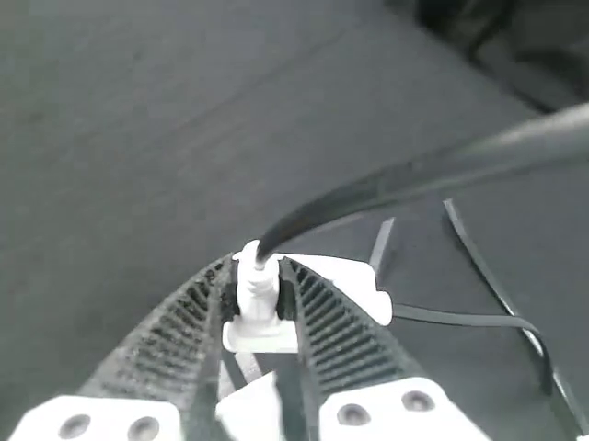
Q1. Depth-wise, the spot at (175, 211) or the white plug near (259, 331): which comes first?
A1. the white plug near (259, 331)

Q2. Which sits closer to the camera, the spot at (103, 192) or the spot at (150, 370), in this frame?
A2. the spot at (150, 370)

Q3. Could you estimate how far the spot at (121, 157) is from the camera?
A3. about 232 mm

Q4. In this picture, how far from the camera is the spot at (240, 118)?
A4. about 263 mm

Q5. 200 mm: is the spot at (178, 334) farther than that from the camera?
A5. no

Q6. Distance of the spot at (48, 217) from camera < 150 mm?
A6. no

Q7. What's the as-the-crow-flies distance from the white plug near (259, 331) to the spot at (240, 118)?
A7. about 167 mm

